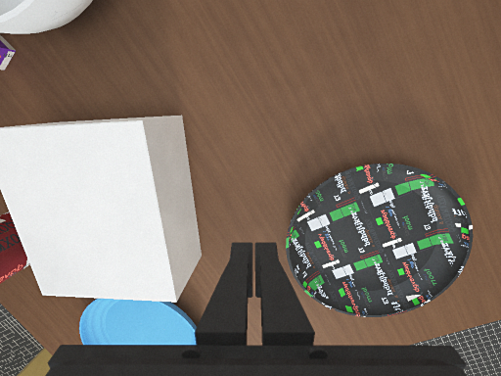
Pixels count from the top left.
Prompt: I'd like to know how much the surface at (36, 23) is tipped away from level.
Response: ~85°

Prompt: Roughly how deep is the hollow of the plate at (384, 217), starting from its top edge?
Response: ~0.6 inches

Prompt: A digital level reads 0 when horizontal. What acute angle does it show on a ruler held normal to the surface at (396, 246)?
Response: ~90°

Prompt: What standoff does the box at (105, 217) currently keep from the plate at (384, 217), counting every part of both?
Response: ~3.4 inches

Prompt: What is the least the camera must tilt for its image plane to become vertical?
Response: ~70°

